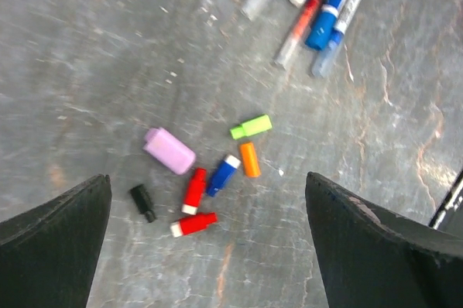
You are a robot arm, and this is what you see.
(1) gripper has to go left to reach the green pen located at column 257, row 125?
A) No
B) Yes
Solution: A)
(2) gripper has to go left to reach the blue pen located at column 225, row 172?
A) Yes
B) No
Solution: B)
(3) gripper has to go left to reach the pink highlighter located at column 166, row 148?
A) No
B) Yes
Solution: B)
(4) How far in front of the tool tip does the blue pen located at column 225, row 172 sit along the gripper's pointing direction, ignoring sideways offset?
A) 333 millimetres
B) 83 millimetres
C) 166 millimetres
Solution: B)
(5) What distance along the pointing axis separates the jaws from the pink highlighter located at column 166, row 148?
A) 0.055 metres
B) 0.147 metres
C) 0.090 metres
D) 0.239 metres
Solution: C)
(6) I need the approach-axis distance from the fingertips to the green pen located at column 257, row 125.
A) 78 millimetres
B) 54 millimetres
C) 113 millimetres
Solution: C)
